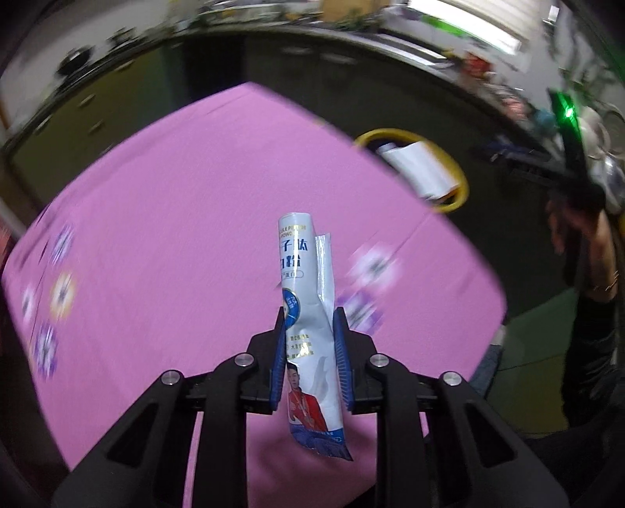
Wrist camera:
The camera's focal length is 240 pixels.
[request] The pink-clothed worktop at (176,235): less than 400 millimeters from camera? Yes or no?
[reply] Yes
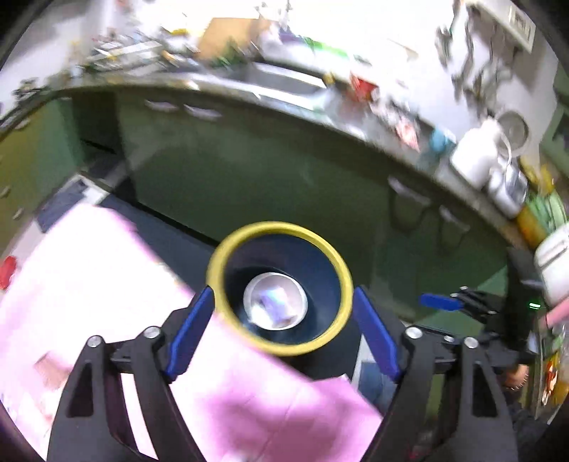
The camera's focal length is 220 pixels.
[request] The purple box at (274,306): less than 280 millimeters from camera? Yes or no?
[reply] No
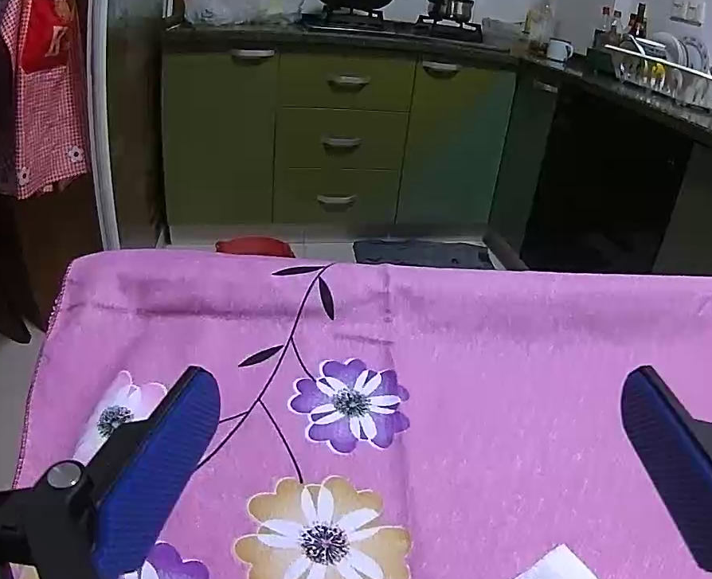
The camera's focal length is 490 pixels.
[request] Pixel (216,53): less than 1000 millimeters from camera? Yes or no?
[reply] No
